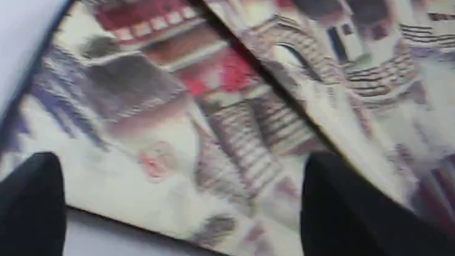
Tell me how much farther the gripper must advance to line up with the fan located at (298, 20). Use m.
roughly 0.186m
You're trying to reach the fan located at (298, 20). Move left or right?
right
